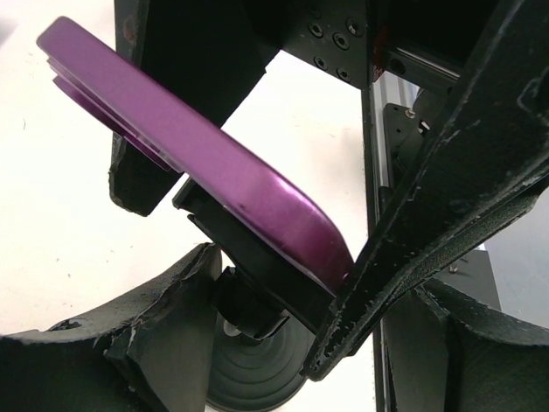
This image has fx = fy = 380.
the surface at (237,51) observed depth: 11.9 cm
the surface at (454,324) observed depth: 7.2 cm
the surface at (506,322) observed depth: 7.3 cm
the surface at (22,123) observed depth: 37.6 cm
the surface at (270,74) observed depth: 48.6 cm
